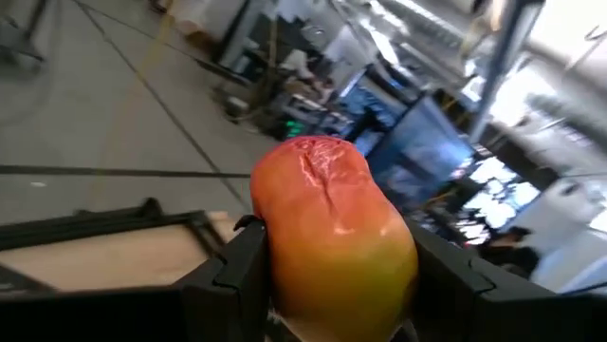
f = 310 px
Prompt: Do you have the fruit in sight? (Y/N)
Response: Y

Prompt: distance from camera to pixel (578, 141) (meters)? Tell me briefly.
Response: The distance from the camera to pixel (578, 141) is 3.48 meters.

